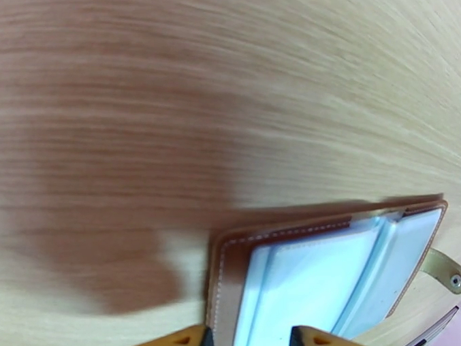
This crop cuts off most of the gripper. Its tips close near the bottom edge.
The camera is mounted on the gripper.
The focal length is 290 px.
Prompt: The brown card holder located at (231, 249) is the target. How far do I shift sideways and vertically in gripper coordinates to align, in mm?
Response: left 7 mm and up 27 mm

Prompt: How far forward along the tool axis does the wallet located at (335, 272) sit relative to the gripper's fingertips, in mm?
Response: around 29 mm

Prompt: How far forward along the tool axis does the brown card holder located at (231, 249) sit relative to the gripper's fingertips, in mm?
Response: around 15 mm

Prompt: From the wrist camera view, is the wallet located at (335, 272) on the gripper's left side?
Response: nope

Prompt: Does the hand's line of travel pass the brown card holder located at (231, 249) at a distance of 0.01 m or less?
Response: nope

